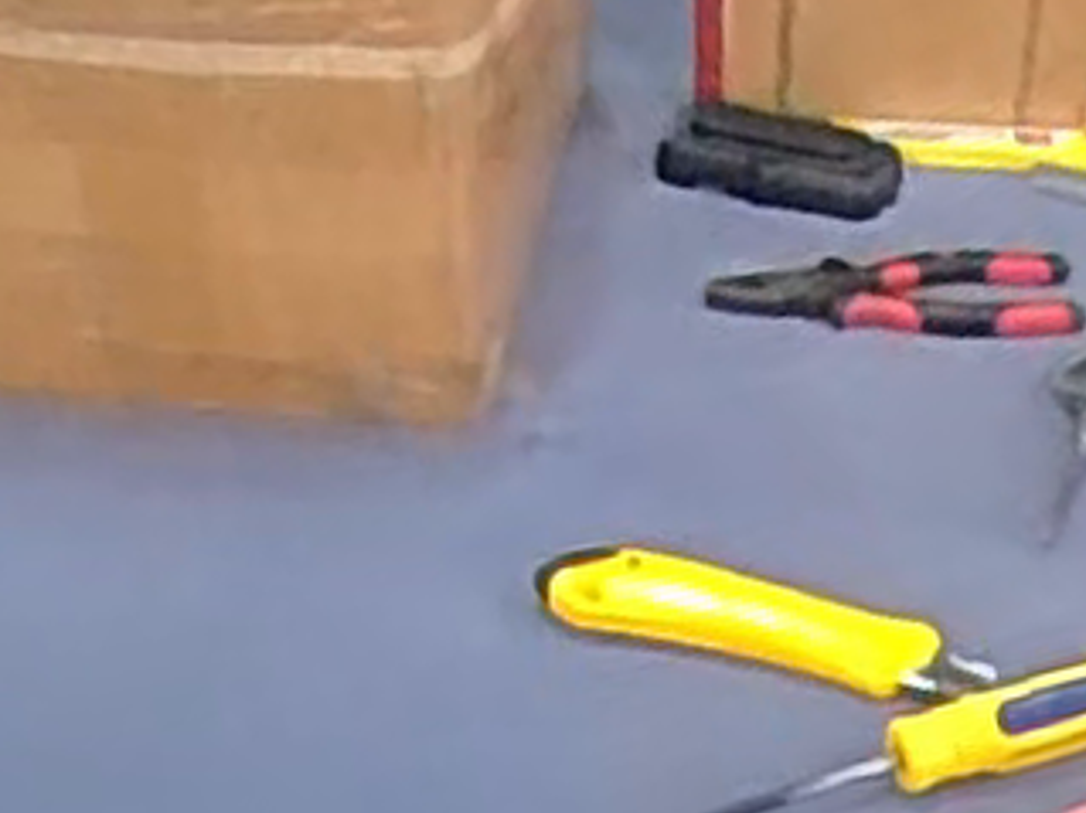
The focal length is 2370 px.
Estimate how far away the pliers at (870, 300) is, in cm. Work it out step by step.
Edge pixels: (703, 295), (1072, 295)
Real size across the line of sight ≈ 15.8 cm
Apparent size = 1072 - 703 = 369 px
Depth = focal length * real size / apparent size = 2370 * 15.8 / 369 = 101.5 cm
